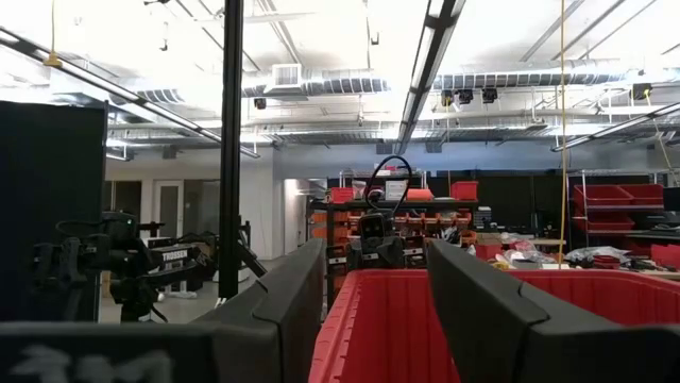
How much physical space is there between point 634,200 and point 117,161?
7.418 meters

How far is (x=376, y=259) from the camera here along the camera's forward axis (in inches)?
23.39

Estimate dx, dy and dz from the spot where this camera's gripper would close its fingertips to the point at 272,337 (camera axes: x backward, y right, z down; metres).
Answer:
(0.054, -0.022, 0.005)

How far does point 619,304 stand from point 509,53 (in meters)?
4.057

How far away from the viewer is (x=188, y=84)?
4.296m

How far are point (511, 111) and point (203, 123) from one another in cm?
442.1

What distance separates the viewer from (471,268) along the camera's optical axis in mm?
81

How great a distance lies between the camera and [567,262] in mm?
2329

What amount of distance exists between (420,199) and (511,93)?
317.0cm

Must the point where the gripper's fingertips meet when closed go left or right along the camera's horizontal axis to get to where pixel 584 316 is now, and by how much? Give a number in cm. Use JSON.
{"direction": "right", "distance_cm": 3.2}

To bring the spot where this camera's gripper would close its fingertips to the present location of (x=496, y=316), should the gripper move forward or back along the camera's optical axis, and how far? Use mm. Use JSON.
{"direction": "back", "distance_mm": 43}

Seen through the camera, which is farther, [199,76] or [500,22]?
[199,76]

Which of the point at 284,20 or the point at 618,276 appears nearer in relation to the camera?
the point at 618,276

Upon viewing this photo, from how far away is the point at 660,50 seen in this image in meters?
3.750

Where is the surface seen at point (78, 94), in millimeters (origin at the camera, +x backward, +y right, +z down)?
(-4054, -3127, -1178)

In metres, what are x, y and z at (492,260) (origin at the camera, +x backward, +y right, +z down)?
(-2.498, 1.102, 0.486)

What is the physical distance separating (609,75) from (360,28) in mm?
2734

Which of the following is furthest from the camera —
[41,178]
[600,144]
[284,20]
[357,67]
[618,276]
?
[600,144]

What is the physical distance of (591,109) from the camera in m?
4.467

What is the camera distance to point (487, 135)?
5193 mm

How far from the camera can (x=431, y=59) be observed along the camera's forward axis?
101.95 inches

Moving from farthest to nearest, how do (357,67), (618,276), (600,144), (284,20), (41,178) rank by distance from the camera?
1. (600,144)
2. (357,67)
3. (284,20)
4. (41,178)
5. (618,276)

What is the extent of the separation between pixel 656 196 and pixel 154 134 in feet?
22.714

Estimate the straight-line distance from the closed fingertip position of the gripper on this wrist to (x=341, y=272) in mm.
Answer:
548

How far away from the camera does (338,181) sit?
4961 mm

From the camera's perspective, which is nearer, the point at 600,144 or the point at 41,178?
the point at 41,178

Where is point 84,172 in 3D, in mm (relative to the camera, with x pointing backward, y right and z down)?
(-1873, -1409, -112)
